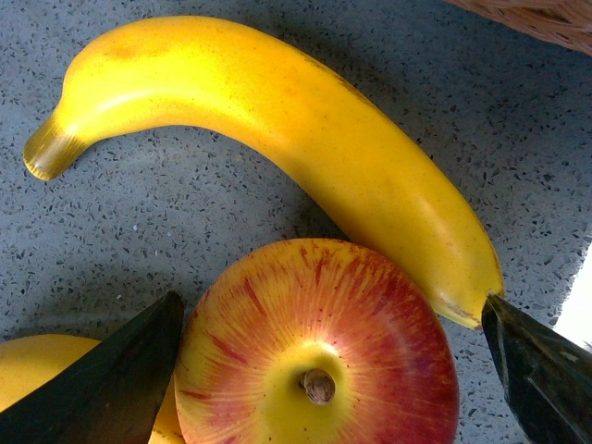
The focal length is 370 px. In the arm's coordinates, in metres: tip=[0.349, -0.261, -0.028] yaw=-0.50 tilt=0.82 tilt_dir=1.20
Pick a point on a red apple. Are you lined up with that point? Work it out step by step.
Red apple: pixel (313, 342)
Going straight down, the gripper lands at: (327, 305)
Error right in the image: about -0.003 m
Error up in the image: about -0.009 m
Image right, in the arm's axes = (cos(yaw), sin(yaw)) = (cos(-0.50), sin(-0.50)) = (0.878, -0.479)
Image up, in the arm's axes = (-sin(yaw), cos(yaw)) = (0.479, 0.878)
Move = error right * image right + error up * image up = -0.003 * (0.878, -0.479) + (-0.009) * (0.479, 0.878) = (-0.007, -0.006) m
Target = tip + move = (0.349, -0.261) + (-0.007, -0.006) = (0.342, -0.267) m
Length of the move = sqrt((-0.007)^2 + (-0.006)^2) = 0.009 m
Lined up (within 0.02 m)? 0.009 < 0.02, so yes
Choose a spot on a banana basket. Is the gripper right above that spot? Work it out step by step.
Banana basket: pixel (561, 22)
Going straight down, the gripper lands at: (327, 305)
Error right in the image: about 0.088 m
Error up in the image: about 0.107 m
Image right, in the arm's axes = (cos(yaw), sin(yaw)) = (cos(-0.50), sin(-0.50)) = (0.878, -0.479)
Image up, in the arm's axes = (-sin(yaw), cos(yaw)) = (0.479, 0.878)
Move = error right * image right + error up * image up = 0.088 * (0.878, -0.479) + 0.107 * (0.479, 0.878) = (0.129, 0.052) m
Target = tip + move = (0.349, -0.261) + (0.129, 0.052) = (0.478, -0.209) m
Length of the move = sqrt(0.129^2 + 0.052^2) = 0.139 m
Lined up (within 0.02 m)? 0.139 >= 0.02, so no
